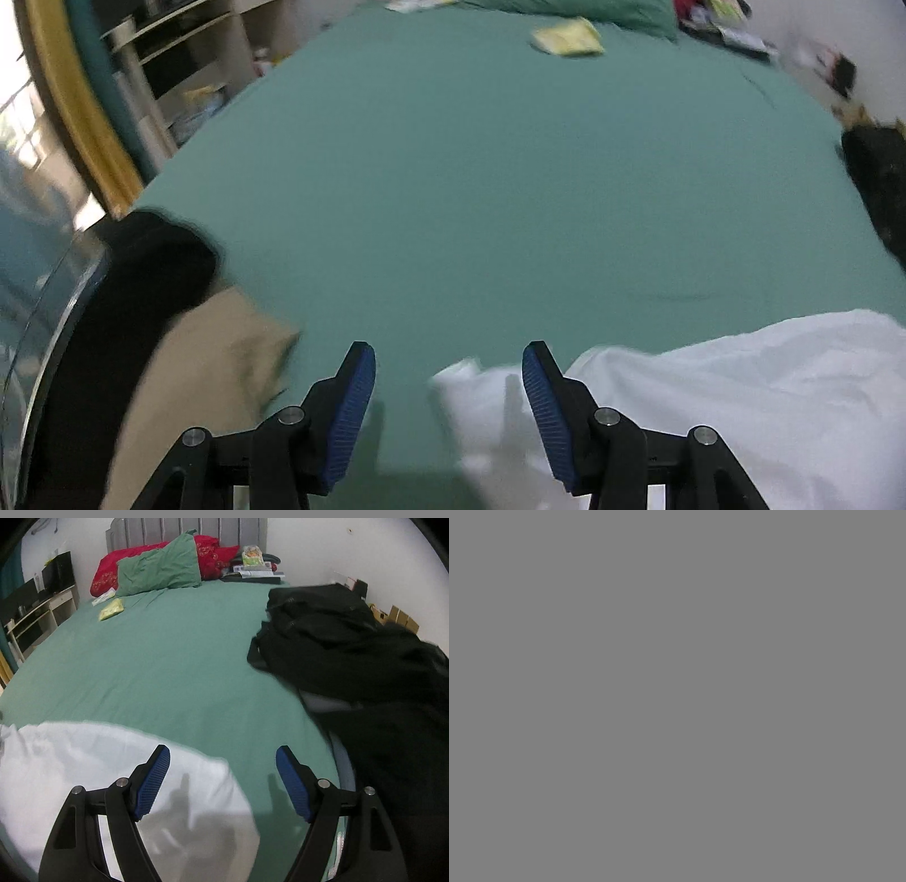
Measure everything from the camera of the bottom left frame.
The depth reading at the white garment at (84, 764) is 0.143 meters.
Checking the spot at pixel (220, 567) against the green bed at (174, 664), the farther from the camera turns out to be the spot at pixel (220, 567).
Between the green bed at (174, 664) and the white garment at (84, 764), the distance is 0.210 meters.
